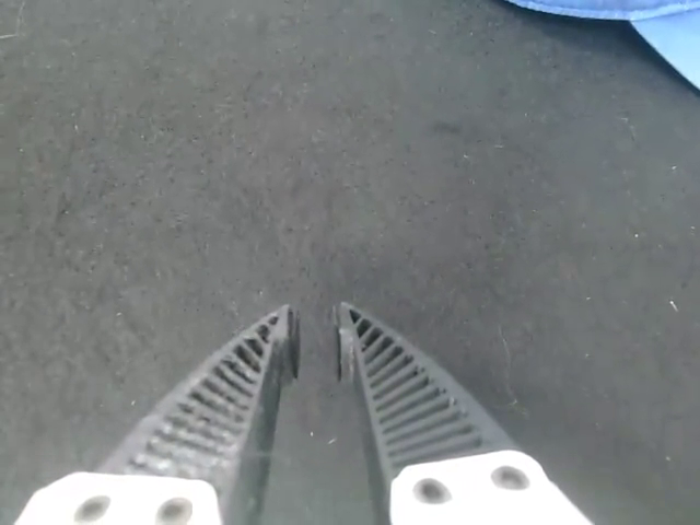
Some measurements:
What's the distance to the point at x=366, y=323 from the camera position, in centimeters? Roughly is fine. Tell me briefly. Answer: The estimated depth of the point at x=366, y=323 from the camera is 12cm.
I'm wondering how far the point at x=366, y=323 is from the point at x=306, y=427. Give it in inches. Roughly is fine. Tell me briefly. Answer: The estimated distance from the point at x=366, y=323 to the point at x=306, y=427 is 2in.
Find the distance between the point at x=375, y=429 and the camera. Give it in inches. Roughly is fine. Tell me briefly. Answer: The point at x=375, y=429 lies at roughly 4in from the camera.
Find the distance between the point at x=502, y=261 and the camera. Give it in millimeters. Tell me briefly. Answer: Measured from the camera, the point at x=502, y=261 is 173mm away.
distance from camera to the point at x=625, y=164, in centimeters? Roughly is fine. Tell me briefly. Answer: Looking through the camera, the point at x=625, y=164 is about 19cm away.
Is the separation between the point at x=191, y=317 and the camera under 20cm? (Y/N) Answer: Y
